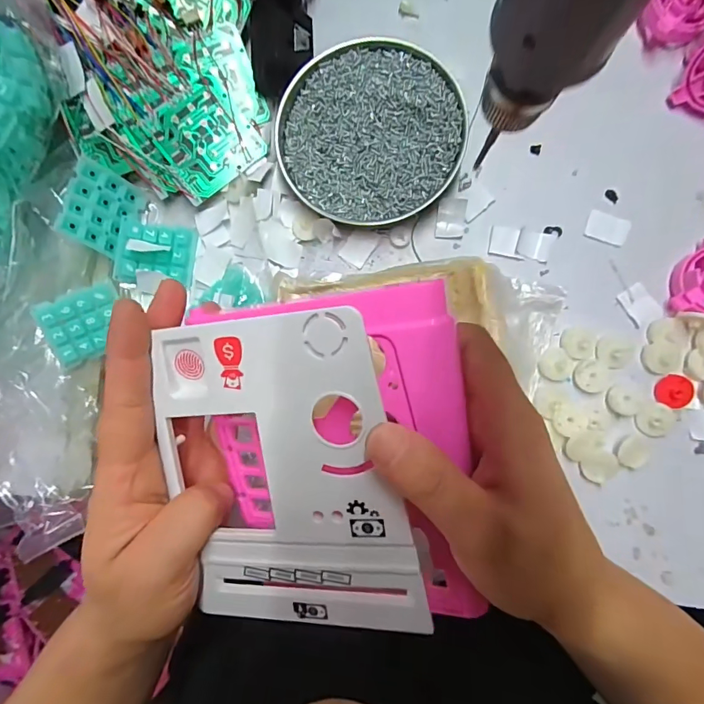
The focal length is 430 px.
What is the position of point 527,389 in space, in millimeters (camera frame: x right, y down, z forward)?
(126, 27, 310)

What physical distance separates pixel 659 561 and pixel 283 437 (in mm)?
288

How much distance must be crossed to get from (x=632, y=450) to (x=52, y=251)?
1.485ft

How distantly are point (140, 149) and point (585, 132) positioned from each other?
1.089 ft

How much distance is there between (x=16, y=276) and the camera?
0.294 metres

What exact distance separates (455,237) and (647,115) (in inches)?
6.44

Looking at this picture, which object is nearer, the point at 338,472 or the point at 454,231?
the point at 338,472

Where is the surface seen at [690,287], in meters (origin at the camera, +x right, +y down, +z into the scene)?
(0.231, -0.044, 0.296)

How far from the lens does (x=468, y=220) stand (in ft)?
1.064

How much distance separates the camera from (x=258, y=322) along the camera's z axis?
17.5 centimetres

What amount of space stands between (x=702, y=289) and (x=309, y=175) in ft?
0.940

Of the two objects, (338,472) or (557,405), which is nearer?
(338,472)

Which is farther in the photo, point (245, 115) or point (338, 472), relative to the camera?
point (245, 115)

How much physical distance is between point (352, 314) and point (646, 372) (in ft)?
0.824

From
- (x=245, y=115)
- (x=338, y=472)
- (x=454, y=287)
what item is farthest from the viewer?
(x=245, y=115)

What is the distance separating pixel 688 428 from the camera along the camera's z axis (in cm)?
30.1

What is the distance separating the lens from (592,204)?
318 mm

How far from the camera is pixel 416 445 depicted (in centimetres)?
15.7

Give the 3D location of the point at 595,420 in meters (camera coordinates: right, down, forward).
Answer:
(0.169, 0.048, 0.301)

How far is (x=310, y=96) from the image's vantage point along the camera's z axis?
0.323 metres

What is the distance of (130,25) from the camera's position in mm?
312

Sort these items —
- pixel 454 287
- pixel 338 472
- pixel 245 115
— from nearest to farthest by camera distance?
pixel 338 472 → pixel 454 287 → pixel 245 115

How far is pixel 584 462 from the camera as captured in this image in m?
0.302
